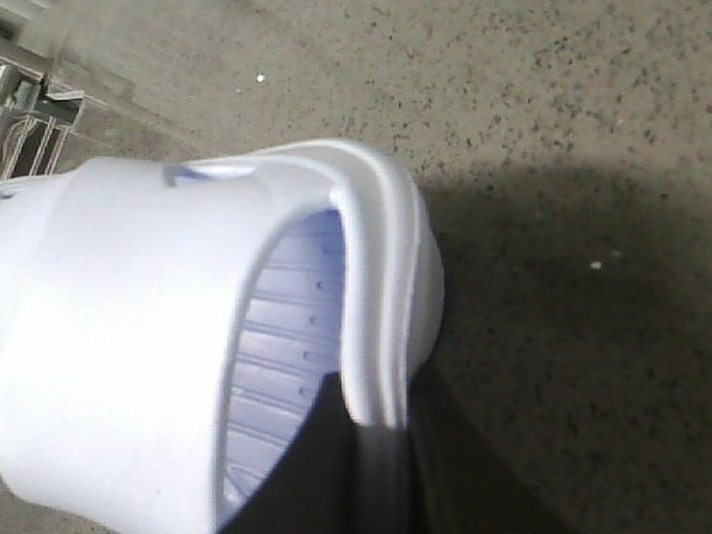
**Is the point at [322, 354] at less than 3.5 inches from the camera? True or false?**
False.

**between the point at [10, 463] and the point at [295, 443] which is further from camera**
point at [10, 463]

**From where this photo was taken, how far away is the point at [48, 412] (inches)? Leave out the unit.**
5.6

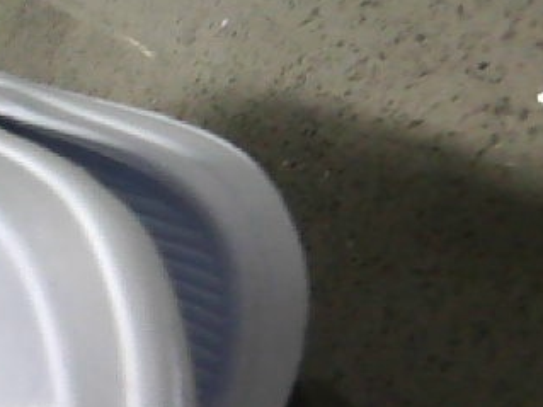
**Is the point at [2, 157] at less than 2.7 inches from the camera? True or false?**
False.

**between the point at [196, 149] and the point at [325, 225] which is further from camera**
point at [325, 225]

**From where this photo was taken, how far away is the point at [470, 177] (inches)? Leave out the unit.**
9.4

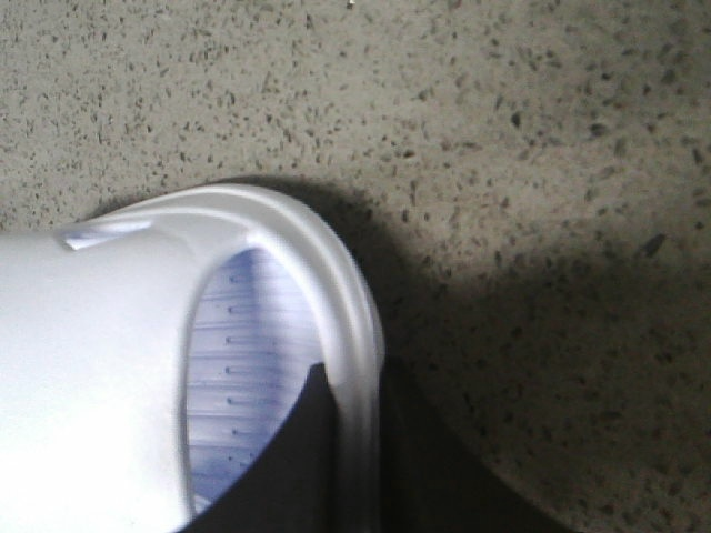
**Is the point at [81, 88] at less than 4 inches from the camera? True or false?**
False.

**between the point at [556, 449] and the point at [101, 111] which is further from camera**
point at [101, 111]

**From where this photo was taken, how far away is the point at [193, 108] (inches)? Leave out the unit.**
6.7

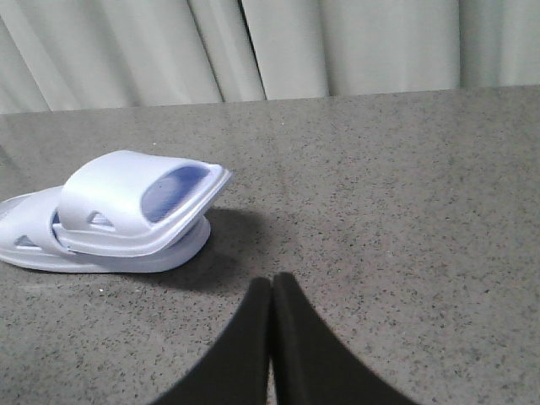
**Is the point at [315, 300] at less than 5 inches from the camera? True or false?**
False.

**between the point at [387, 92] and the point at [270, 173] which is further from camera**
point at [387, 92]

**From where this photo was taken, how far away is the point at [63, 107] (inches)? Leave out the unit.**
30.6

